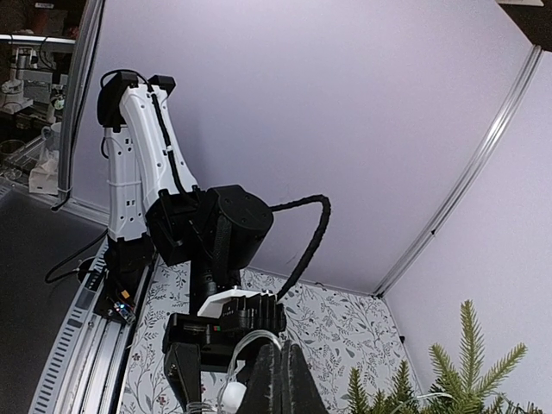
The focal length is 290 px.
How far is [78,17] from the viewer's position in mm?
505

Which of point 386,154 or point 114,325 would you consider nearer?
point 114,325

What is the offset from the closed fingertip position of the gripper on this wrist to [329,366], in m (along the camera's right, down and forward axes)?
(0.119, 0.318, 0.511)

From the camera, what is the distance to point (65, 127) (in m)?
0.552

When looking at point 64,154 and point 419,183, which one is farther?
point 419,183

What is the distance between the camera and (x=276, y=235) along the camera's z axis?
798mm

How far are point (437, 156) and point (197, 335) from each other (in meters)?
0.730

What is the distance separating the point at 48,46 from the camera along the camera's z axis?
499 mm

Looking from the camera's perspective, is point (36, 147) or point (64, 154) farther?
point (36, 147)

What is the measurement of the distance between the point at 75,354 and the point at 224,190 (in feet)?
1.366

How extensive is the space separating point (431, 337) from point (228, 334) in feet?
2.345

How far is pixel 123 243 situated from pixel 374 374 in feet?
2.096

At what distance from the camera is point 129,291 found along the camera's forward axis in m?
0.527

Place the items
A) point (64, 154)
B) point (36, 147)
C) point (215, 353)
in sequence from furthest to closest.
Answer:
1. point (36, 147)
2. point (64, 154)
3. point (215, 353)

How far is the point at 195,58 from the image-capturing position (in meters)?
0.540

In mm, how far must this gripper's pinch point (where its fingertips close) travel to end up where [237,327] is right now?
100

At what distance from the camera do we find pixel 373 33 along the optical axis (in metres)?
0.534

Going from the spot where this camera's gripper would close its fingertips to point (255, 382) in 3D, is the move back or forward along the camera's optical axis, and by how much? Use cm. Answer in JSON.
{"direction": "back", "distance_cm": 2.4}

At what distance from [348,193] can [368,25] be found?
416mm

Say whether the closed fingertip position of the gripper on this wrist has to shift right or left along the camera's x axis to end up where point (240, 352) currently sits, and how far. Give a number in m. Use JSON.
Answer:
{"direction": "left", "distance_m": 0.033}

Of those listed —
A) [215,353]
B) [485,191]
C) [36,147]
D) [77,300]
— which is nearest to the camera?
[215,353]

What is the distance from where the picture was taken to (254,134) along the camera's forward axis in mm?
643

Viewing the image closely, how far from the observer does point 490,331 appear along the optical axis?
1.733ft

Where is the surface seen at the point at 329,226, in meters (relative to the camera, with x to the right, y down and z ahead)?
(0.143, 0.056, 0.797)

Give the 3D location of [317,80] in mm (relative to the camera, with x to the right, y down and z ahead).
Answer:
(86, -268, 588)

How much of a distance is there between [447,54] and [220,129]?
569 millimetres

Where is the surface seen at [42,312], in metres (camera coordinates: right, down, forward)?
(-0.440, 0.200, 0.403)
